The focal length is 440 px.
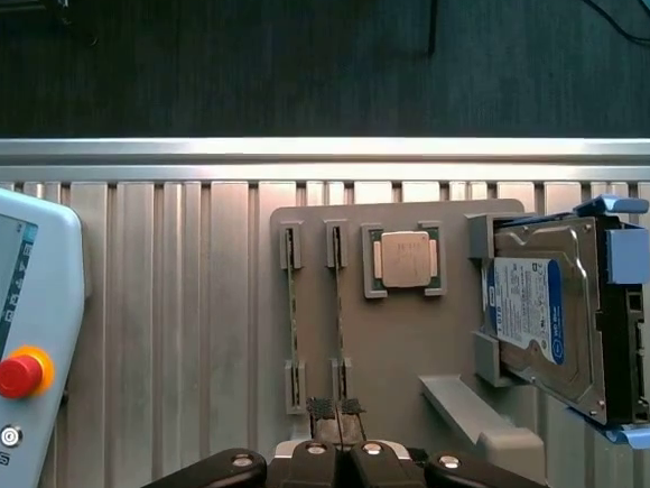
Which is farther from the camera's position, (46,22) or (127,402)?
(46,22)

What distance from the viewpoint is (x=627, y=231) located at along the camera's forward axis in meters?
0.211

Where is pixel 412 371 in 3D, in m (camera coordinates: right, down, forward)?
(0.071, 0.103, 0.359)

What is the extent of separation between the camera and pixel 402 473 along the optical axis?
9.6cm

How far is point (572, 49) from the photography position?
1276 mm

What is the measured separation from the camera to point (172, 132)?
3.958ft

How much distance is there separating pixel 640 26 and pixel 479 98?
21.27 inches

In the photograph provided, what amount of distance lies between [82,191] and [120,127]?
0.954m

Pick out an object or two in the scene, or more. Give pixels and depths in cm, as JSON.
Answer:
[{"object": "slatted metal counter", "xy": [158, 303], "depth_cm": 36.4}, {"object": "grey plastic tray", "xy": [405, 358], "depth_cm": 35.9}, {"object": "twin stick", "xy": [293, 314], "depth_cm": 33.3}]

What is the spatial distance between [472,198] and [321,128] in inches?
35.78

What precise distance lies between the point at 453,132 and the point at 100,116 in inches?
38.82

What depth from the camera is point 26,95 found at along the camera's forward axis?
1195 mm

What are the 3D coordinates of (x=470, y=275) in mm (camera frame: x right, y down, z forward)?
(118, 26, 362)

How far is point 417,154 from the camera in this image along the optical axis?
0.373 m

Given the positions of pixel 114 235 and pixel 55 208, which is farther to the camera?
pixel 114 235

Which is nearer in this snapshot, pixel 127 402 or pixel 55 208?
pixel 55 208

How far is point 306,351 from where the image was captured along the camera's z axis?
1.171 ft

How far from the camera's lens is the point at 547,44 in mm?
1272
